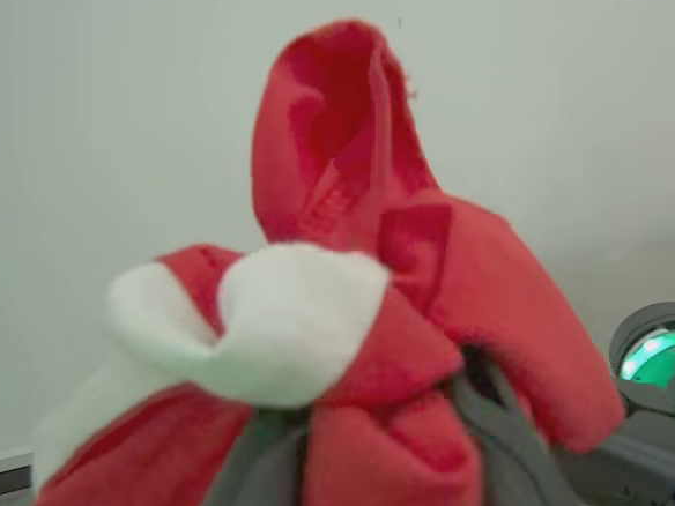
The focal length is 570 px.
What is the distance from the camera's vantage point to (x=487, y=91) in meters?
0.81

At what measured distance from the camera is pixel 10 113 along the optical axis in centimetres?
55.9

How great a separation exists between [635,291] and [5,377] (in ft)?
2.47

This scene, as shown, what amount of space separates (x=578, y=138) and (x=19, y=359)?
0.88 m

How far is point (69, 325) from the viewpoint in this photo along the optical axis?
670mm

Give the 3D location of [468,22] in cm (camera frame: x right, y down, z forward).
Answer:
(17.4, -30.4, 74.7)

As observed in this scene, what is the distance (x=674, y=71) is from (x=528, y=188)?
1.161ft

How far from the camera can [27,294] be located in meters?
0.63

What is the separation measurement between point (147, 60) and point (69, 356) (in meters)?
0.36

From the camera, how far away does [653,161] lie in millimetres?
1044

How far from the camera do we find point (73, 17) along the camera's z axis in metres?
0.55

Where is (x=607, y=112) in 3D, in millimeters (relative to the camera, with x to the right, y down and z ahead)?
(458, -239, 937)

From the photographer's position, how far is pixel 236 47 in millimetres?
630

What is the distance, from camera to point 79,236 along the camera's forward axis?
634 mm

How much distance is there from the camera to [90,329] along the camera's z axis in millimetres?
679

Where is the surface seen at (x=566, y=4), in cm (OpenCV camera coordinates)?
(33.1, -36.0, 80.5)
